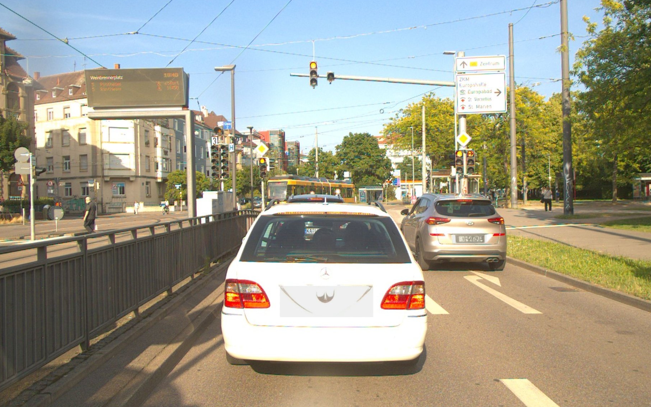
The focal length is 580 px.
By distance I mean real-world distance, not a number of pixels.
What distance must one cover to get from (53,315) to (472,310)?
5.51 m

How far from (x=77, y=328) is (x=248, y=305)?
1.42 meters

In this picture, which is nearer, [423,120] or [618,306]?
[618,306]

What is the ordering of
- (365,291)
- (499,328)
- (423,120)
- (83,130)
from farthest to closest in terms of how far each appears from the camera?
(83,130) > (423,120) > (499,328) > (365,291)

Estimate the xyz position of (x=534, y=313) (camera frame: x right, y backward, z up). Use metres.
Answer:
(2.86, -7.88, -1.43)

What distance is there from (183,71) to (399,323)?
6.79 metres

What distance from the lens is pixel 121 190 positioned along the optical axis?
78.0 metres

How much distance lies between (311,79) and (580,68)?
447 inches

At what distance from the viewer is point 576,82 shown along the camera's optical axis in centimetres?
2783

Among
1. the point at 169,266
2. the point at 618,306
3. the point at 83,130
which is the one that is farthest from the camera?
the point at 83,130

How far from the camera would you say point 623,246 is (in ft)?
46.8

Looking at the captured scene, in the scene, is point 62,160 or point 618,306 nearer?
point 618,306

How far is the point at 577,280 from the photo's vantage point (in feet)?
34.5

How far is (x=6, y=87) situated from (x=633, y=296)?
5635 centimetres

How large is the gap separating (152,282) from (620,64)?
2178 cm

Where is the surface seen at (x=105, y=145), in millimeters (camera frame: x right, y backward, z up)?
(-28172, -74483, 7143)

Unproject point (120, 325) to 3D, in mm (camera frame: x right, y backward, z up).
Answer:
(-2115, -5983, -1196)

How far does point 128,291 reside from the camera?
6080 millimetres

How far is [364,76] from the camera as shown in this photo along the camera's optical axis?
806 inches

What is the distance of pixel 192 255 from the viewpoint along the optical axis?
915cm

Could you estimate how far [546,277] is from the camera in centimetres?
1152

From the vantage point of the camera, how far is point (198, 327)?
652cm

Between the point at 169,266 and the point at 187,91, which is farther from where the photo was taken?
the point at 187,91
